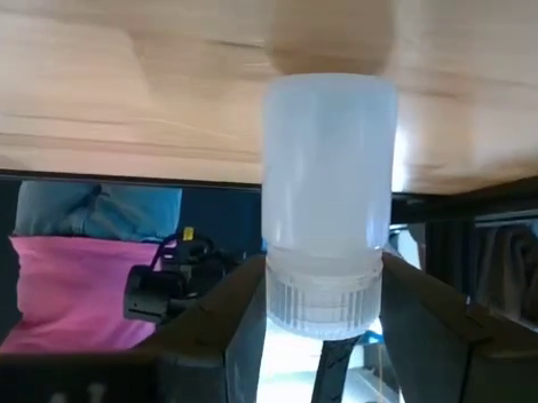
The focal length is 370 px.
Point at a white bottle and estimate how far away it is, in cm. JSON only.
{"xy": [329, 110], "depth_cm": 8.5}
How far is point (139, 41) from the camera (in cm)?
8.3
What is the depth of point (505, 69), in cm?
9.2
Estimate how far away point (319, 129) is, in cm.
8.6
